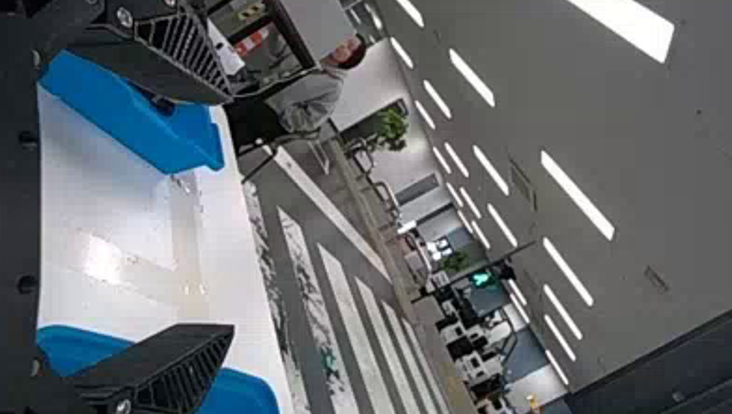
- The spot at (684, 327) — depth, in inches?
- 145.7 in
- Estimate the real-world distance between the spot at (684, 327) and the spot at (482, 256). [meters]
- 4.428 m
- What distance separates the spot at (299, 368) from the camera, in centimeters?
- 236.7 cm
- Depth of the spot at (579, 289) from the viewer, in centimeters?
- 597.1 cm
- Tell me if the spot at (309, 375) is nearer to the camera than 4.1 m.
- Yes
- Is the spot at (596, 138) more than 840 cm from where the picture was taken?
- No
